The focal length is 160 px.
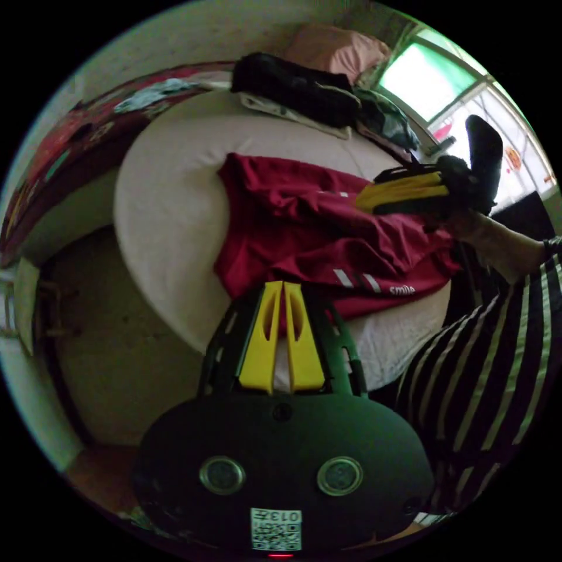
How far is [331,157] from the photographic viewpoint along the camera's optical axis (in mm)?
354

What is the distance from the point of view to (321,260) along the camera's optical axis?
0.798 ft

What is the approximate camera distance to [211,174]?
0.236m

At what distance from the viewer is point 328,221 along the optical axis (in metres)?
0.258

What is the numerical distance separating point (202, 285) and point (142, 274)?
9.4 centimetres

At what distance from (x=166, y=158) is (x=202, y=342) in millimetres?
350

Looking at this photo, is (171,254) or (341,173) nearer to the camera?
(171,254)

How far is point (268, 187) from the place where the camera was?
0.818 feet

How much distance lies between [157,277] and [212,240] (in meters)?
0.095

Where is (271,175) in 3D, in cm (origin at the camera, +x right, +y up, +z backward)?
(-2.3, 19.6, -25.9)

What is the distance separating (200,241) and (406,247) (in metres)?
0.414

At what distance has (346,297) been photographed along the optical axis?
246 mm

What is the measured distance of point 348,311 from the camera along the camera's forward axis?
0.776ft

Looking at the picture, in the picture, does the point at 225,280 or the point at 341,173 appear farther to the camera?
the point at 341,173

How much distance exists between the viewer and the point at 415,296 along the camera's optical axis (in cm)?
31.2

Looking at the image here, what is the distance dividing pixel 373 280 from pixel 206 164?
0.369 meters

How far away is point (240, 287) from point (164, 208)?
18.1cm

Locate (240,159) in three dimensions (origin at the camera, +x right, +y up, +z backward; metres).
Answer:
(-0.075, 0.213, -0.227)

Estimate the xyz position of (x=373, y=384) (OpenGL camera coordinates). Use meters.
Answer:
(0.169, -0.189, -0.251)

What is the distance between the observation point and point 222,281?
205mm
